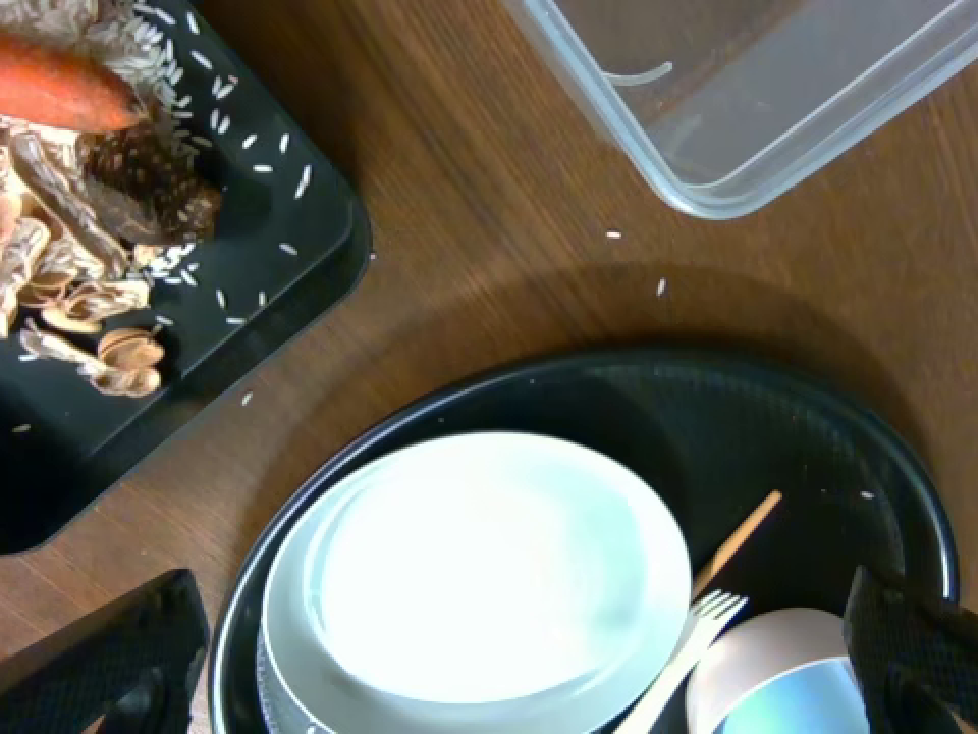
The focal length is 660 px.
Input: With respect to the gripper, is the carrot at column 1, row 80 located on the left or on the right?
Output: left
Input: Is the carrot at column 1, row 80 beyond where the jaws end up after a 7.2cm advance along their pointing direction?
Output: Yes.
